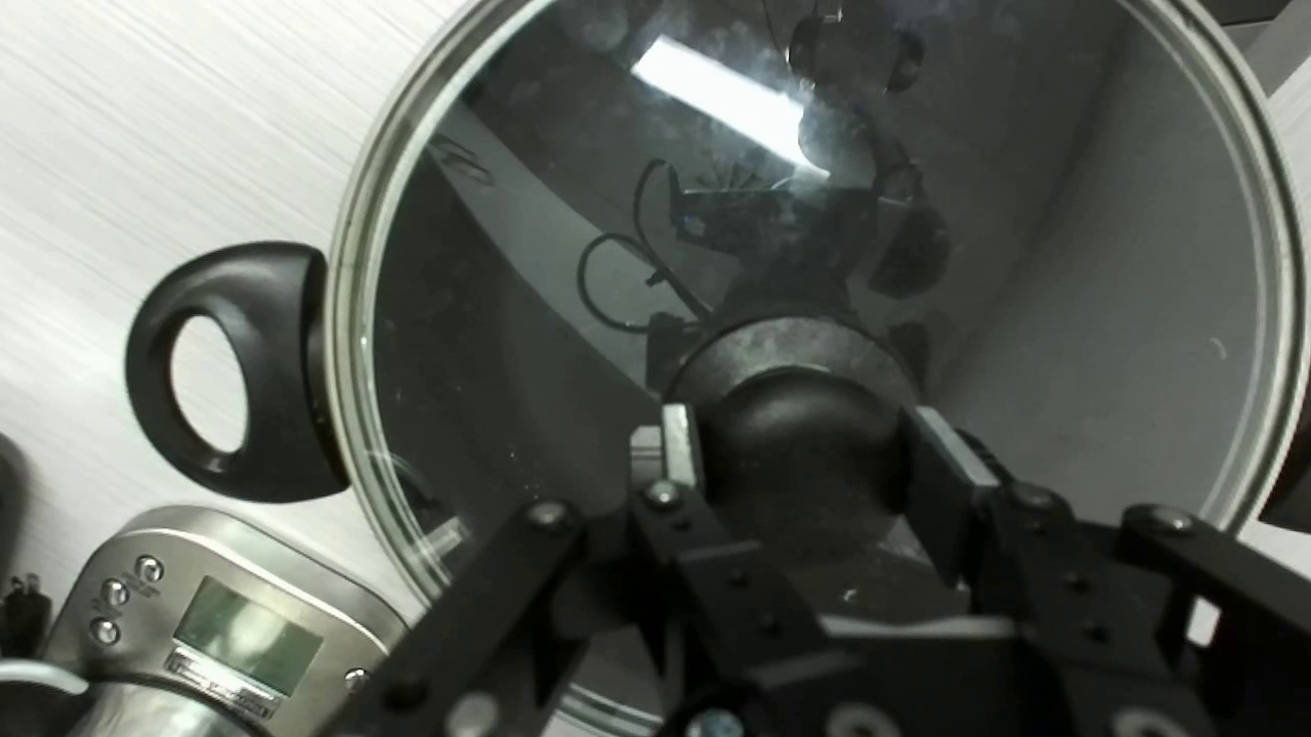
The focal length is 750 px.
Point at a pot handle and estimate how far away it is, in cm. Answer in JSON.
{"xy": [283, 390], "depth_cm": 21.0}
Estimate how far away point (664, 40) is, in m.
0.176
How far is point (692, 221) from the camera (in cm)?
19.2
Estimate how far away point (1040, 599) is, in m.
0.094
